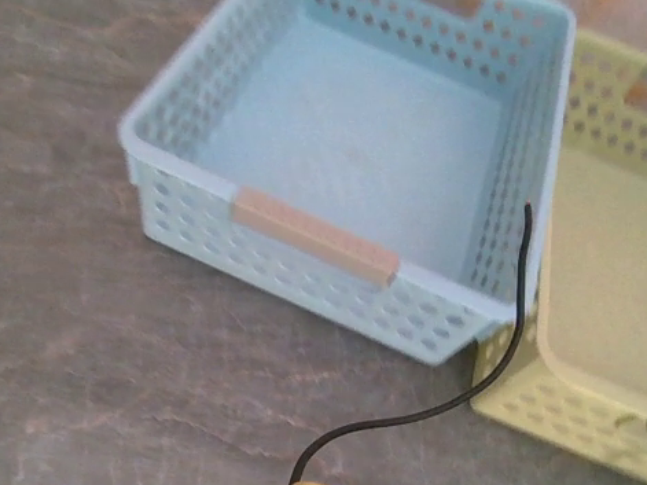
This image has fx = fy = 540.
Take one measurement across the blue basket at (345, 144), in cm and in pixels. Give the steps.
True size ≈ 22.5 cm
Edges: (122, 126), (553, 186)
Size in the image = √((553 - 122)² + (186 - 126)²) = 435 px
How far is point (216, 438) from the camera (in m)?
0.275
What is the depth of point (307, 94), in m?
0.408
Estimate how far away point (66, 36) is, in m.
0.389
